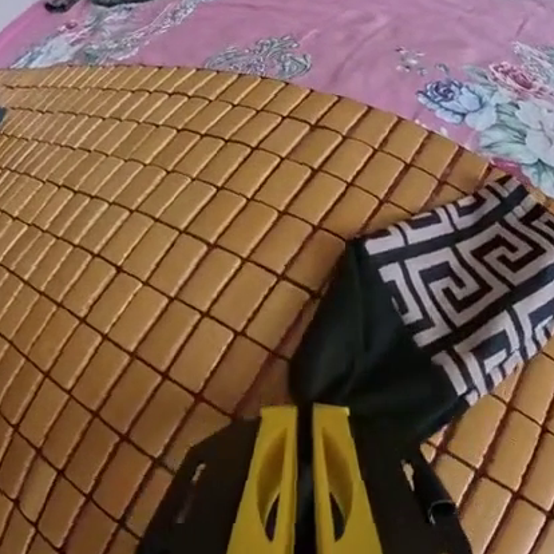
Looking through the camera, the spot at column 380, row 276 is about 19.5 cm away.
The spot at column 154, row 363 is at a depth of 19.0 cm.
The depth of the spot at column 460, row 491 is 13.9 cm.
